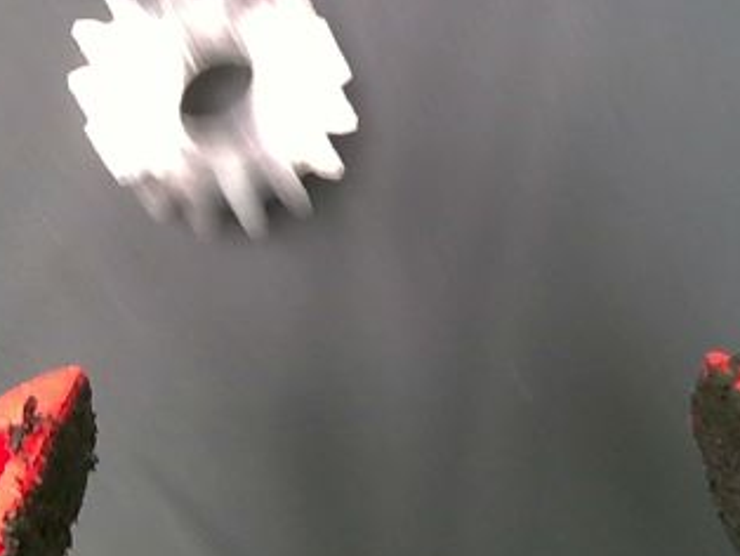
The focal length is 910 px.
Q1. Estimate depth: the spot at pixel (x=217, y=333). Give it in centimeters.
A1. About 16.7 cm from the camera.

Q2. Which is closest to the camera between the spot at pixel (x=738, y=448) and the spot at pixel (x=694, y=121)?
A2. Pretty sure it's the spot at pixel (x=738, y=448).

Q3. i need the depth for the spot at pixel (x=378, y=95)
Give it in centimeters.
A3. That's 17.2 cm.

